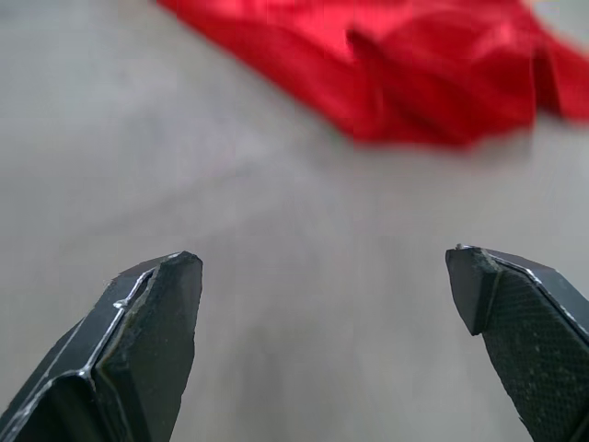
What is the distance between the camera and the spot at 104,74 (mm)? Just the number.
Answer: 209
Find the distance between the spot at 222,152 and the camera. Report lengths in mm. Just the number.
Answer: 172
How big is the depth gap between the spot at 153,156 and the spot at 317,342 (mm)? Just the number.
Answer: 50
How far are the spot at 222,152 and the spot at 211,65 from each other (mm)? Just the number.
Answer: 76
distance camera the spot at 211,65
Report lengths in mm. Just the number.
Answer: 216
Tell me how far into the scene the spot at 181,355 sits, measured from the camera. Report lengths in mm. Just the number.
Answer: 80
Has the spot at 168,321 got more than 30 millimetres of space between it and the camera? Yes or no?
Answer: Yes.
